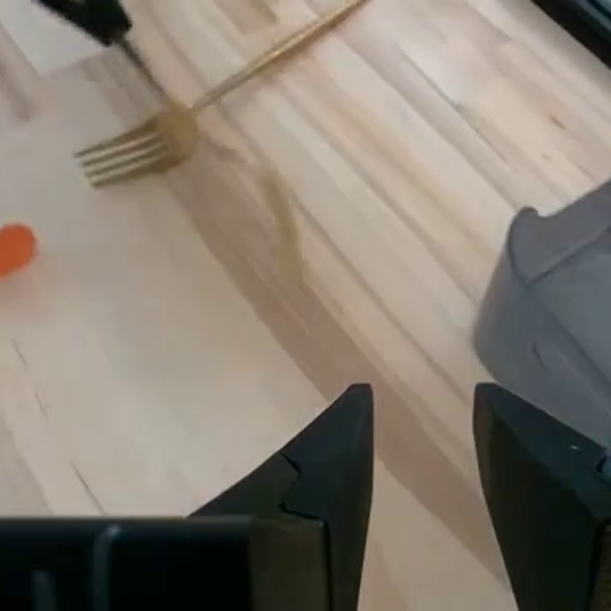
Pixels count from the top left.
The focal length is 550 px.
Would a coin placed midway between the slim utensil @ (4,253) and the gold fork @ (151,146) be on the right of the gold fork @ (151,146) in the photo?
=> no
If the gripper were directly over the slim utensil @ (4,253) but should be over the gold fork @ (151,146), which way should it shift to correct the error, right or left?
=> right
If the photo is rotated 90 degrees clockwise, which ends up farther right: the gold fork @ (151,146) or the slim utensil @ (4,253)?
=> the gold fork
